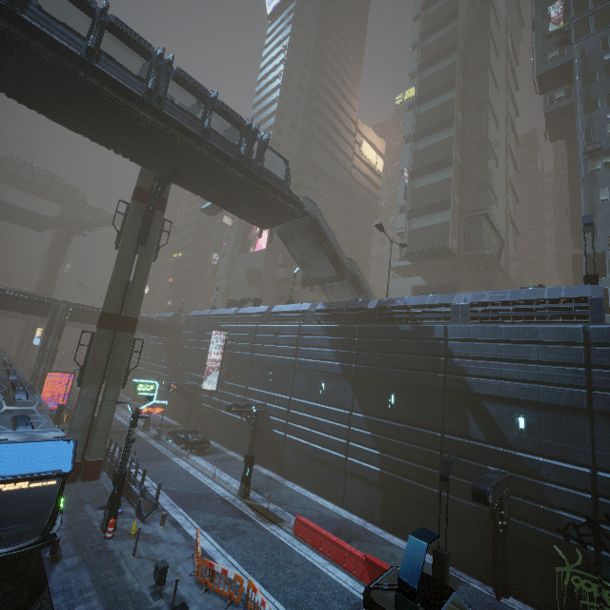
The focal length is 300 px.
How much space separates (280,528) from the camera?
16.2 meters

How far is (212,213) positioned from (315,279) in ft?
57.0

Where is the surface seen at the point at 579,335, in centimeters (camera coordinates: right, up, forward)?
(1226, -134, 1359)

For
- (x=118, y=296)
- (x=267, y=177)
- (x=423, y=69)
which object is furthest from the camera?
(x=423, y=69)

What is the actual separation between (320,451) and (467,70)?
175ft

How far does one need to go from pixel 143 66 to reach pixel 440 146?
35.8 meters

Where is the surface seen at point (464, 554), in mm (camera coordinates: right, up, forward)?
(7717, -12047, 14742)

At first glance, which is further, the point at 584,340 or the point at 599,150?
the point at 599,150

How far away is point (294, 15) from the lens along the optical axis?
5953cm

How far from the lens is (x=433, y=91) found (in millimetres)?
42906

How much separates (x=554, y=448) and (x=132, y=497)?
21.0 m

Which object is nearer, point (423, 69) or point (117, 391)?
point (117, 391)

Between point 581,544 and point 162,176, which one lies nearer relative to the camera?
point 581,544

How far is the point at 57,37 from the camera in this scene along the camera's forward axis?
1384 centimetres

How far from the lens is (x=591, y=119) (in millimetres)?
27078

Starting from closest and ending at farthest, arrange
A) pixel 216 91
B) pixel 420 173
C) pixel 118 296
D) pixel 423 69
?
pixel 216 91 < pixel 118 296 < pixel 420 173 < pixel 423 69

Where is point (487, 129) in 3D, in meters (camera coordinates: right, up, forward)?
(23.41, 22.56, 39.12)

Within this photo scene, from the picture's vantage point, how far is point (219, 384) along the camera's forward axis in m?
32.2

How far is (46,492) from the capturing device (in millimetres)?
11516

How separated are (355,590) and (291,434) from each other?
12008 mm

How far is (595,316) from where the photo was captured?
13.7 meters

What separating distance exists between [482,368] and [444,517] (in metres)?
7.88

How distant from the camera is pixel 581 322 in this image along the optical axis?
46.7 feet
